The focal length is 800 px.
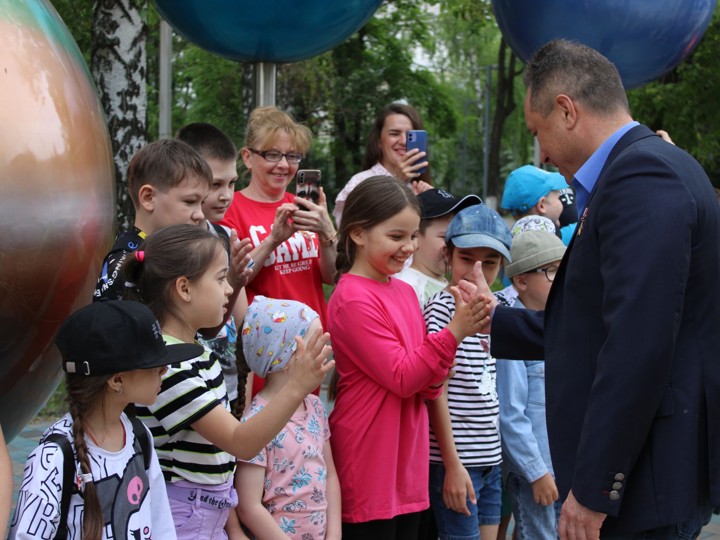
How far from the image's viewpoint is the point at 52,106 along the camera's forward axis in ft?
8.10

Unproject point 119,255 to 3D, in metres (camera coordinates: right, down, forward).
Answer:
(-0.82, -0.05, 2.69)

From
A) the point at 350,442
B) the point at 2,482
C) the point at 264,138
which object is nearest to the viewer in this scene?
the point at 2,482

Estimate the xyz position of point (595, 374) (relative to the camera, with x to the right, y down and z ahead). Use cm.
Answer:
(65, 29, 222)

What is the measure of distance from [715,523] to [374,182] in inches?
144

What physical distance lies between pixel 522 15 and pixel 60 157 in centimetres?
258

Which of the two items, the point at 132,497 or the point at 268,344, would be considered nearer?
the point at 132,497

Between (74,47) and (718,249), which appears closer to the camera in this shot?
(718,249)

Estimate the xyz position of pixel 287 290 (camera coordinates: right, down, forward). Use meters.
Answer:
(-0.33, 0.09, 3.60)

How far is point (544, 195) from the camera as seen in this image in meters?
4.74

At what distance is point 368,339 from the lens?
10.2 ft

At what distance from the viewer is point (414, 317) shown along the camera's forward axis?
3.37m

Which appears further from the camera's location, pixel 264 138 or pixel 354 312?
pixel 264 138

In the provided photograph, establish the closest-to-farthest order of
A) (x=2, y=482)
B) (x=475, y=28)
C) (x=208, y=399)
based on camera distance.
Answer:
(x=2, y=482), (x=208, y=399), (x=475, y=28)

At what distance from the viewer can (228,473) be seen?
2.58 m

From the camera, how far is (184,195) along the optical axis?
2899 mm

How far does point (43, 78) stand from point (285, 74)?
42.1 ft

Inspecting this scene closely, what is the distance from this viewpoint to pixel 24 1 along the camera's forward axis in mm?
2534

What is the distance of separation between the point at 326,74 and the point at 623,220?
14.1m

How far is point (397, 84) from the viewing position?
1758 cm

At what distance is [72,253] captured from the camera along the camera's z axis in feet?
8.26

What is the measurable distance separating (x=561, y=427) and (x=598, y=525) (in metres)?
0.29

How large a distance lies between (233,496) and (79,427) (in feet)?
2.34
